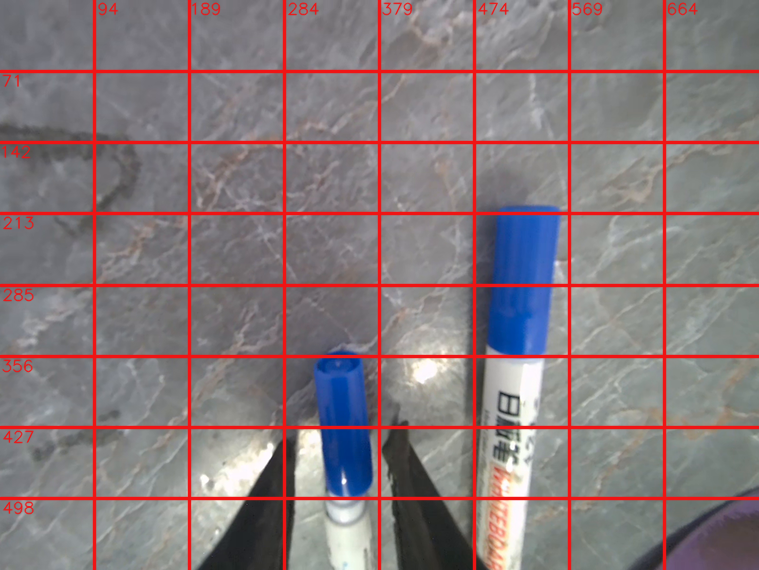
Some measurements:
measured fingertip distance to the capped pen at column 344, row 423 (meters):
0.021
